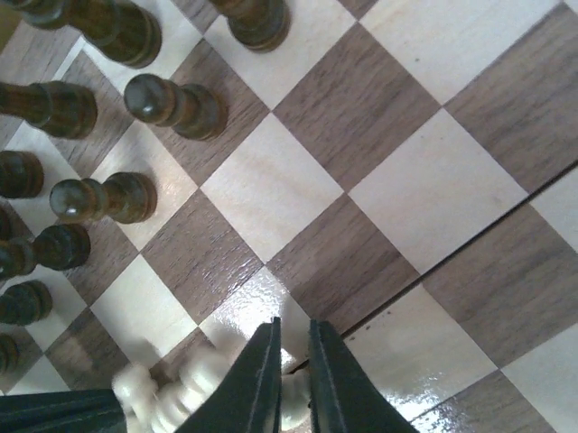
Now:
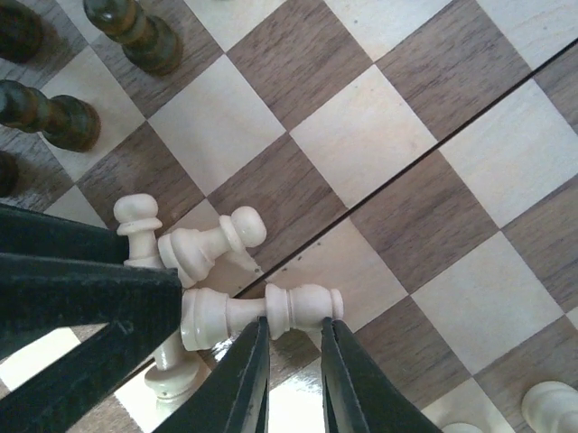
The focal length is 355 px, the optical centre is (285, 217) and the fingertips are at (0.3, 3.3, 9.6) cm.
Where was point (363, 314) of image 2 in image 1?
[444, 388]
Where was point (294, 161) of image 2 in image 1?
[356, 224]
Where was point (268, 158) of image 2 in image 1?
[326, 222]
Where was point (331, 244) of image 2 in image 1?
[403, 313]
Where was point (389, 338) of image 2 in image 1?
[476, 415]
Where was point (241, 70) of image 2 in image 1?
[290, 129]
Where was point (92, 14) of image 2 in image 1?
[132, 111]
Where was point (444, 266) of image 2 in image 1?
[543, 338]
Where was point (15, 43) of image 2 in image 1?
[73, 126]
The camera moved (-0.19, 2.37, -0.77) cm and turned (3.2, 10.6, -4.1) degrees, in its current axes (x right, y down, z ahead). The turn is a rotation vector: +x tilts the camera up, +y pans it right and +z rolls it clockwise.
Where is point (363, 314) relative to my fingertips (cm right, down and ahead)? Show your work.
In image 1: (444, 388)
Lens distortion: small
With the camera's turn undone = (444, 388) rotated by (-3.2, -10.6, 4.1) degrees = (361, 410)
Disparity in y = 410 − 314 = 96 px
Pixels from centre = 410 − 217 = 193 px
Depth = (focal length × move down − pixels from centre × move ahead) / disparity = (355 × 2.37 − 193 × (-0.77)) / 96 = (841.35 − (-148.61)) / 96 = 989.96 / 96 = 10.3 cm
Right of the camera = (x − centre x) × depth / focal length = (363 − 285) × 10.3 / 355 = 2.3 cm
Down from the camera = (y − centre y) × depth / focal length = (314 − 217) × 10.3 / 355 = 2.8 cm
Offset = (right, down, depth) − fingertips = (2.3, 2.8, 10.3) − (0.3, 3.3, 9.6) = (2.0, -0.5, 0.7) cm
Is that point where the fingertips would close? maybe
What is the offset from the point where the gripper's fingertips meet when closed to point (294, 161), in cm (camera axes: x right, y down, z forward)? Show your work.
In image 1: (356, 224)
Lens distortion: small
With the camera's turn undone = (356, 224) rotated by (-3.2, -10.6, 4.1) degrees = (288, 246)
Disparity in y = 246 − 161 = 85 px
Pixels from centre = 246 − 217 = 29 px
Depth = (focal length × move down − pixels from centre × move ahead) / disparity = (355 × 2.37 − 29 × (-0.77)) / 85 = (841.35 − (-22.33)) / 85 = 863.68 / 85 = 10.2 cm
Right of the camera = (x − centre x) × depth / focal length = (294 − 285) × 10.2 / 355 = 0.3 cm
Down from the camera = (y − centre y) × depth / focal length = (161 − 217) × 10.2 / 355 = -1.6 cm
Offset = (right, down, depth) − fingertips = (0.3, -1.6, 10.2) − (0.3, 3.3, 9.6) = (0.0, -4.9, 0.6) cm
Is that point where the fingertips would close? no
